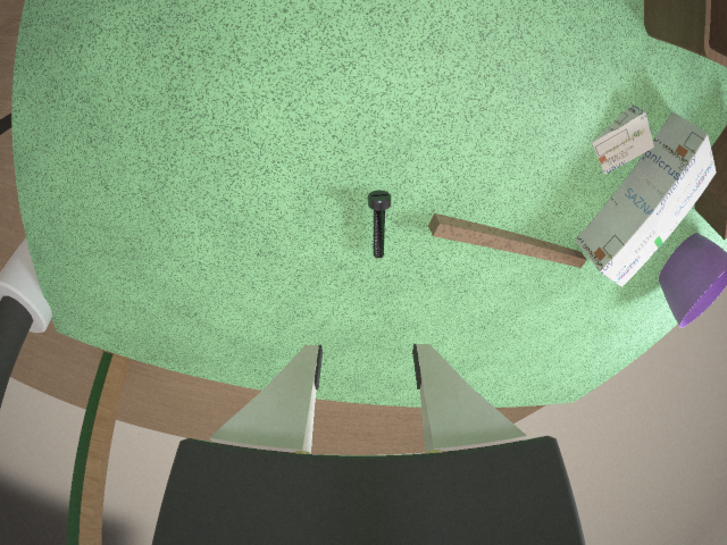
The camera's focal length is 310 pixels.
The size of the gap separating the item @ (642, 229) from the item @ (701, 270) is 17.0 centimeters.
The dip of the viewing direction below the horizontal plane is 45 deg.
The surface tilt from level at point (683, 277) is 79 deg.
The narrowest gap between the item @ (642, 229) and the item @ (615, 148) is 1.7 centimeters.
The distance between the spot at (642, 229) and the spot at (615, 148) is 7.7 centimeters.
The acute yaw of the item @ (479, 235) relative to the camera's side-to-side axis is 16 deg.
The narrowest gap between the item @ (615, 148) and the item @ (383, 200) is 17.0 centimeters.
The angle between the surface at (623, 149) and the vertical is 74 deg.
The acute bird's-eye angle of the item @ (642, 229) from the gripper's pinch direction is 63 deg.
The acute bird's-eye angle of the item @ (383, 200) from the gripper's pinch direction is 90 deg.
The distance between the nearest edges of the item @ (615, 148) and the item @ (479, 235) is 8.3 centimeters.
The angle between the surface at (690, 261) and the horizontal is 77 deg.
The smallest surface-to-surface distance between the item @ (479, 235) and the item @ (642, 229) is 0.6 centimeters.
